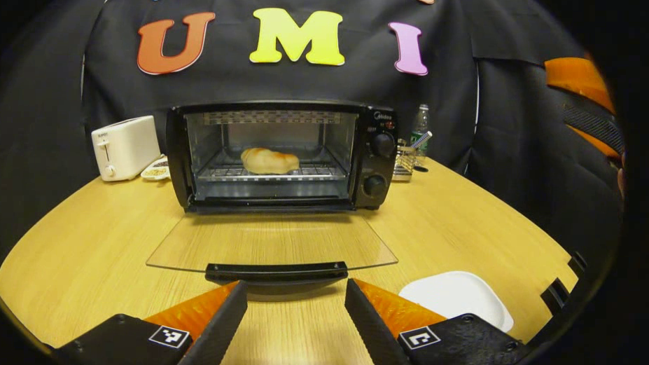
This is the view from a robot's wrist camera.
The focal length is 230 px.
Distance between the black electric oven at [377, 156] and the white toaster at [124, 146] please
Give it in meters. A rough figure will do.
0.54 m

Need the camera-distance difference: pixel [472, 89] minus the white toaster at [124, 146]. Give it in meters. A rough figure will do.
0.44 m

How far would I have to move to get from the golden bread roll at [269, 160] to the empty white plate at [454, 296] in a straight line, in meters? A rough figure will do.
0.32 m

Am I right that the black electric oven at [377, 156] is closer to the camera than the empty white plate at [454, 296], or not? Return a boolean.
false

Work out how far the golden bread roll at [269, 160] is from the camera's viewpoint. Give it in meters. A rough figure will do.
0.32 m

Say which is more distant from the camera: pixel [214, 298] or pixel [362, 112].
pixel [362, 112]

